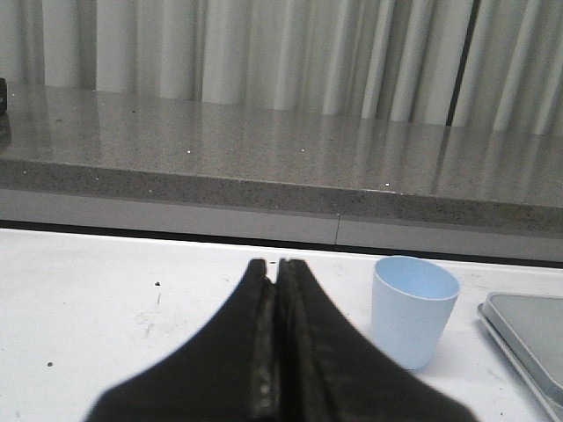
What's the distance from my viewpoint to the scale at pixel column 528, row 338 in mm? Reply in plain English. Approximately 399 mm.
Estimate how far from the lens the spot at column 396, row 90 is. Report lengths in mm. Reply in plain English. Roughly 1110 mm from the viewpoint.
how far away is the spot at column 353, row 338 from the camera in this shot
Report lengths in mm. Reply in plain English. About 80 mm.
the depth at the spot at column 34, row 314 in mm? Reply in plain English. I'd estimate 418 mm.
